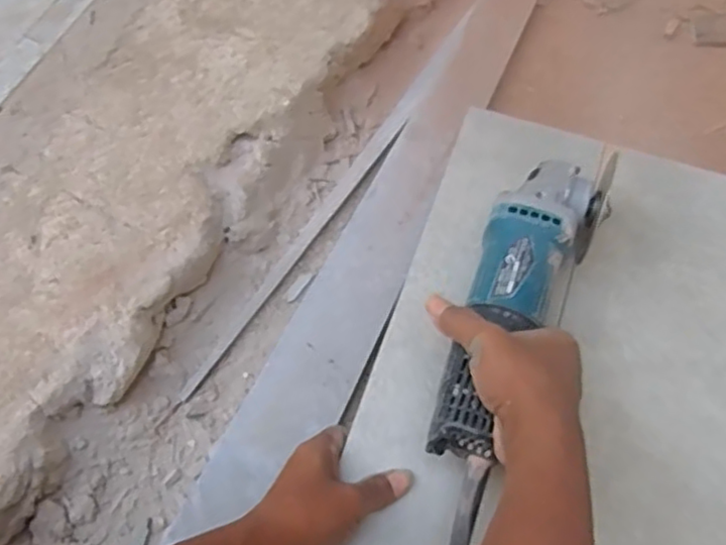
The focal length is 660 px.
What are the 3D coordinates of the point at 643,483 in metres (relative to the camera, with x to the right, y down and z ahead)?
(0.202, 0.152, 0.494)

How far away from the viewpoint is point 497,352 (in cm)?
42.4

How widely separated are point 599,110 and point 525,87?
0.08 metres

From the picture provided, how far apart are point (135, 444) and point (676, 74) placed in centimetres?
67.3

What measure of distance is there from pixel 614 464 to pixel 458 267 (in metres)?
0.19

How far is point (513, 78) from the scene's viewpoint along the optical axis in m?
0.74

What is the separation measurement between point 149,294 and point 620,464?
39.6 centimetres

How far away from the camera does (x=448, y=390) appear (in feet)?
1.48

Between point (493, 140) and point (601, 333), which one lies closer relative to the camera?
point (601, 333)

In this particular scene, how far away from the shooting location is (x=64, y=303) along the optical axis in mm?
560

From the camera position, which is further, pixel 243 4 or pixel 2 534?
pixel 243 4

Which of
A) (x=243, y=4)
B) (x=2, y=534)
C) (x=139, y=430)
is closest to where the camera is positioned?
(x=2, y=534)

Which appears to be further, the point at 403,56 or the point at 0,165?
the point at 403,56

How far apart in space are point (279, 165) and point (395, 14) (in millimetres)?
220

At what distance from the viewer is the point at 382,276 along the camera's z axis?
63.1 cm

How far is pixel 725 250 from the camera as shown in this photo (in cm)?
57.6

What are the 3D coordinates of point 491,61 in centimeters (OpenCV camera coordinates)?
(13.5, -22.4, 71.3)

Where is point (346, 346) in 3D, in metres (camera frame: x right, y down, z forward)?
(-0.016, 0.067, 0.605)

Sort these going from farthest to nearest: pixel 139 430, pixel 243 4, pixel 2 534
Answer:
pixel 243 4, pixel 139 430, pixel 2 534

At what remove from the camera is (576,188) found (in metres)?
0.52

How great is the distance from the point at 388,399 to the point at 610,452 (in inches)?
6.55

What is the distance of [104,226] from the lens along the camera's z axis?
588mm

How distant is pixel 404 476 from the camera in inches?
19.10
